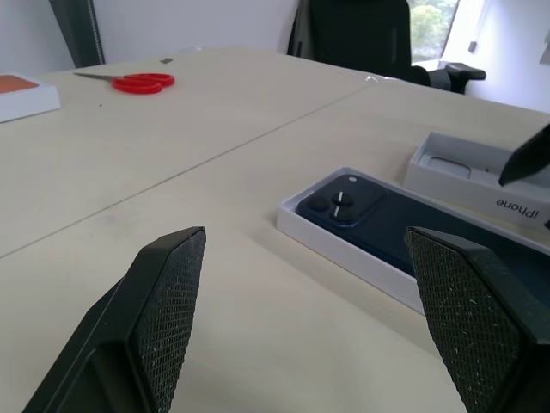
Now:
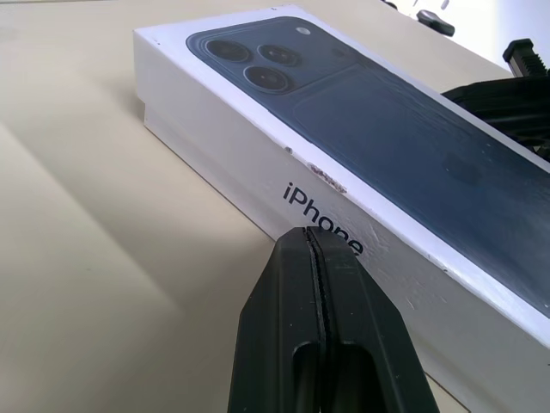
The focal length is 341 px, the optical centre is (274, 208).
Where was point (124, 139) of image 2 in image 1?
[257, 228]
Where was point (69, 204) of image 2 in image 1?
[242, 267]
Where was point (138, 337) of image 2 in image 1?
[296, 325]
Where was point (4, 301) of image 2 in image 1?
[231, 314]
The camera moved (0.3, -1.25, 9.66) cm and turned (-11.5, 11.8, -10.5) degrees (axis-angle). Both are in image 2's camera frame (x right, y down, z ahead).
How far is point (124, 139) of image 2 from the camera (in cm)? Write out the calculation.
In image 1: (257, 228)
Lens distortion: small
Without the rotation = (257, 228) rotated by (11.5, -11.8, 10.5) degrees = (187, 149)
Shift in x = 187 - 124 = 63 px
Pixels from centre = 187 - 274 = -87 px
Depth = (focal length × move right - pixels from centre × move ahead) / shift = (341 × 0.3 - (-87) × 9.66) / 63 = (102.3 - (-840.42)) / 63 = 942.72 / 63 = 15.0 cm
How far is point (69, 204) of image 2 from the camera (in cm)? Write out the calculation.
In image 1: (242, 267)
Lens distortion: small
Without the rotation = (242, 267) rotated by (11.5, -11.8, 10.5) degrees = (165, 186)
Shift in x = 165 - 69 = 96 px
Pixels from centre = 165 - 274 = -109 px
Depth = (focal length × move right - pixels from centre × move ahead) / shift = (341 × 0.3 - (-109) × 9.66) / 96 = (102.3 - (-1052.94)) / 96 = 1155.24 / 96 = 12.0 cm
